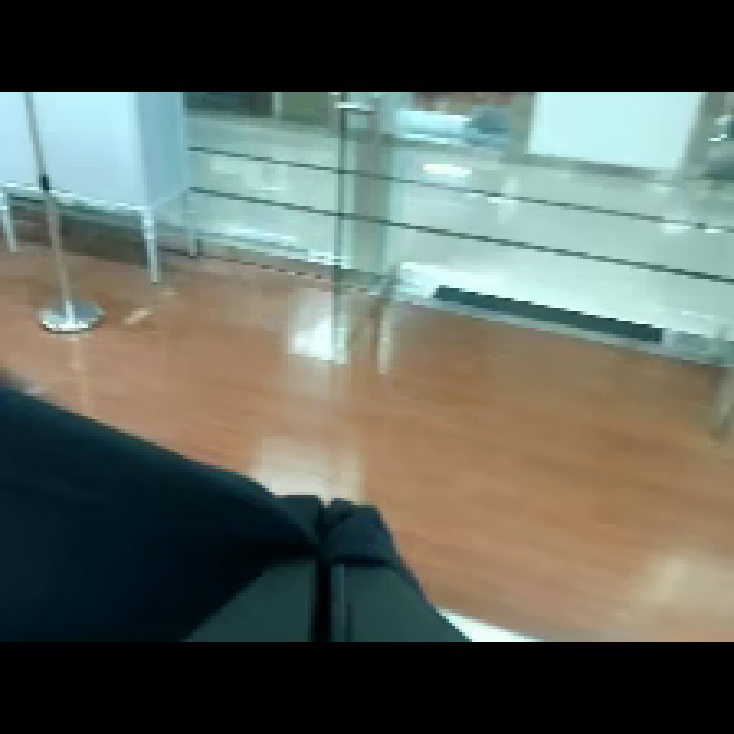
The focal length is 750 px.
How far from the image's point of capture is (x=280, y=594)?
15.1 cm
